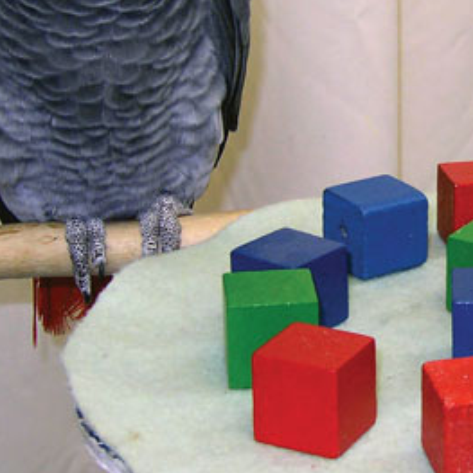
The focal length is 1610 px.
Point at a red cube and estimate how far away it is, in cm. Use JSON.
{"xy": [313, 389], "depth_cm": 39.2}
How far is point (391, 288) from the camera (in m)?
0.491
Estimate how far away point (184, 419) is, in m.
0.415
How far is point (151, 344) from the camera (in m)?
0.451
